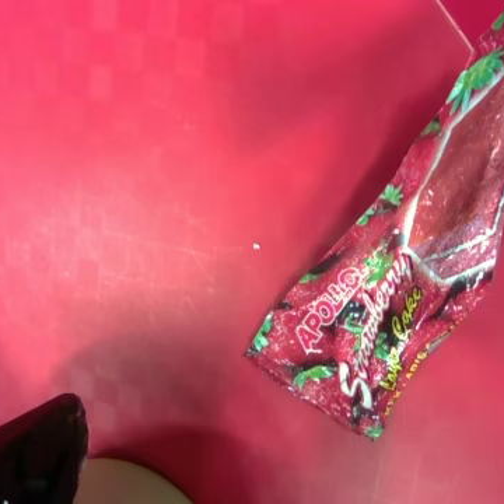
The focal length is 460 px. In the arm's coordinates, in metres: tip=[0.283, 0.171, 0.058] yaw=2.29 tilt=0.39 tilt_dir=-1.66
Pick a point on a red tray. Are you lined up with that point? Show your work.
Red tray: pixel (108, 140)
Going straight down, the gripper lands at: (352, 329)
Error right in the picture ≈ -0.098 m
Error up in the picture ≈ 0.064 m
Picture right, in the arm's axes = (cos(yaw), sin(yaw)) = (cos(2.29), sin(2.29)) = (-0.659, 0.752)
Picture up, in the arm's axes = (-sin(yaw), cos(yaw)) = (-0.752, -0.659)
Move = error right × picture right + error up × picture up = -0.098 × (-0.659, 0.752) + 0.064 × (-0.752, -0.659) = (0.016, -0.116) m
Goal = tip + move = (0.283, 0.171) + (0.016, -0.116) = (0.299, 0.055) m
Distance to move = √(0.016² + (-0.116)²) = 0.117 m
Lined up (within 0.02 m)? 0.117 ≥ 0.02, so no
